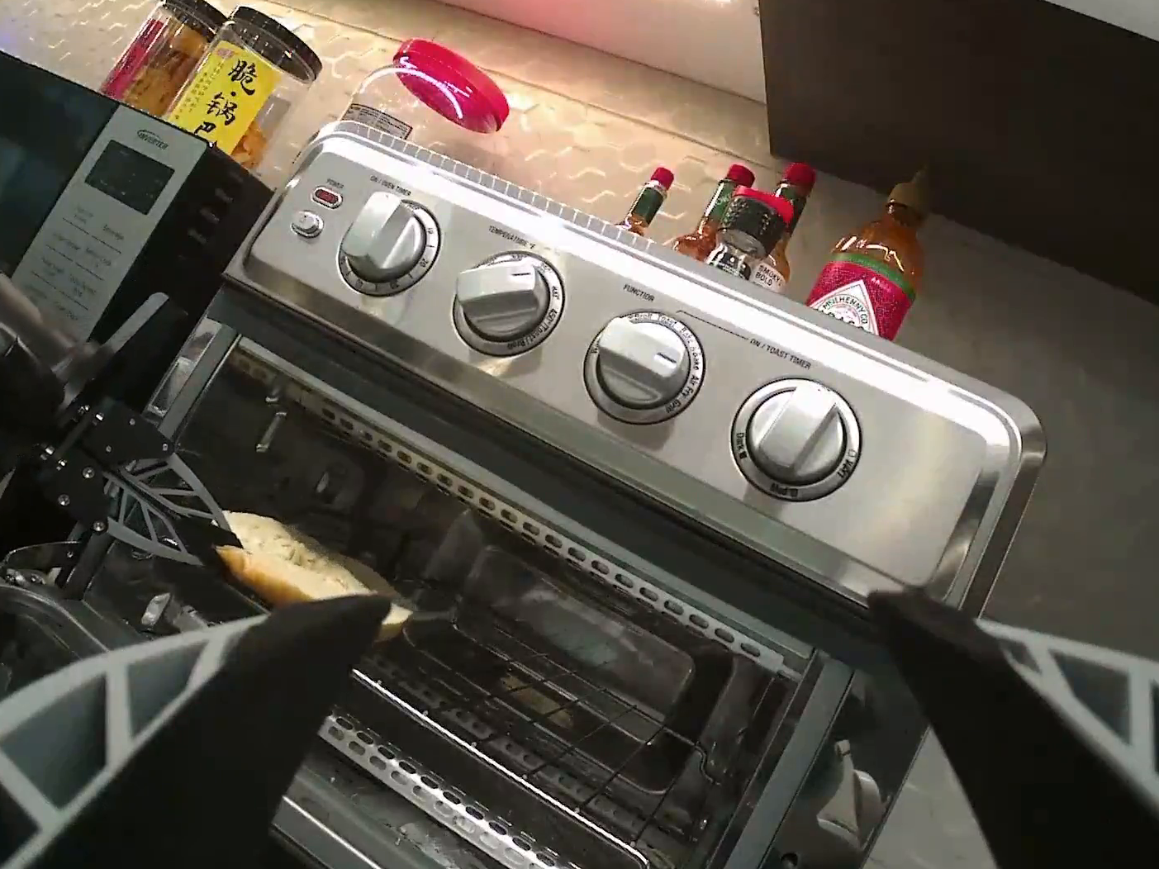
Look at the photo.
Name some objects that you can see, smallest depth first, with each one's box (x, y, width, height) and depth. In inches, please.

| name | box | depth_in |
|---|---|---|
| jar with yellow label | [166, 7, 156, 162] | 27.2 |
| red plastic lid | [393, 39, 117, 94] | 28.7 |

